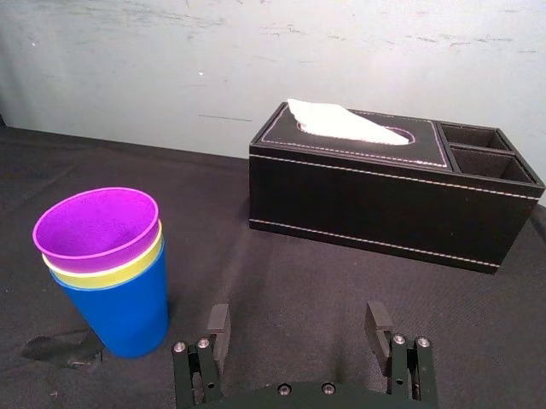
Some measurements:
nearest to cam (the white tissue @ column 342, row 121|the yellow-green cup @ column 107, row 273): the yellow-green cup
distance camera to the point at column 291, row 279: 29.6 centimeters
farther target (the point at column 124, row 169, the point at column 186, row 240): the point at column 124, row 169
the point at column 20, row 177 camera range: 41.6 centimeters
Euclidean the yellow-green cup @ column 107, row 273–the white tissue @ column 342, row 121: 23.9 centimeters
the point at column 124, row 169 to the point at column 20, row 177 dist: 12.4 centimeters
